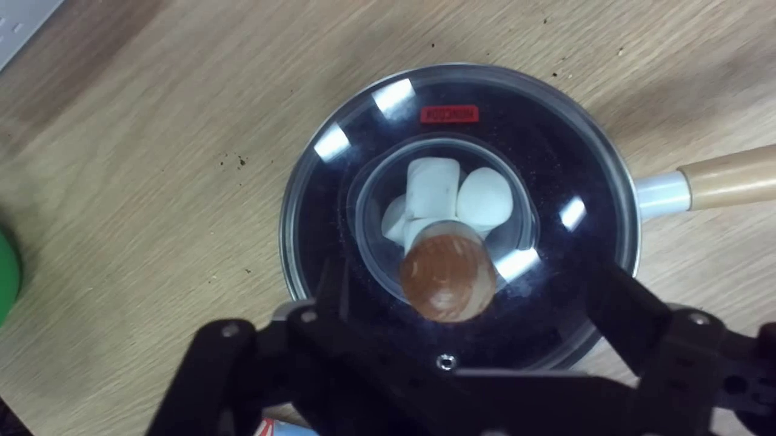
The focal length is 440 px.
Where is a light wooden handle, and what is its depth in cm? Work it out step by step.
Position in the image: (733, 181)
Edge pixels: (726, 155), (736, 204)
Span in the image = sqrt((736 - 726)**2 + (204 - 155)**2) = 50 px
True span ~ 2.2 cm
Depth = focal length * true span / span in the image = 440 * 2.2 / 50 = 19.4 cm
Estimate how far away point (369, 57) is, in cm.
28.3
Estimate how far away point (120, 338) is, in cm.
35.4
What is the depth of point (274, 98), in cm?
29.7
